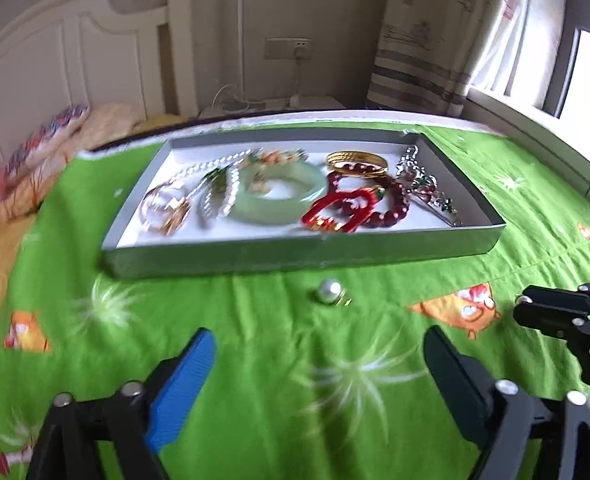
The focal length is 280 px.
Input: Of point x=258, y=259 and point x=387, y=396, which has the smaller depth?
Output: point x=387, y=396
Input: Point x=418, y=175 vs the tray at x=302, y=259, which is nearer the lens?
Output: tray at x=302, y=259
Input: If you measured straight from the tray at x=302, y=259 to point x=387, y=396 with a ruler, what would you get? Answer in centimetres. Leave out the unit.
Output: 9.4
